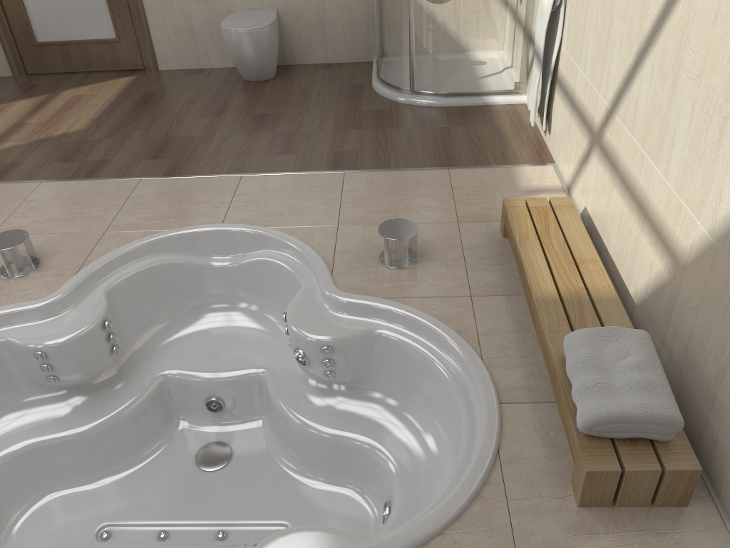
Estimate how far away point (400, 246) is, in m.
2.33
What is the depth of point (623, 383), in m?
1.55
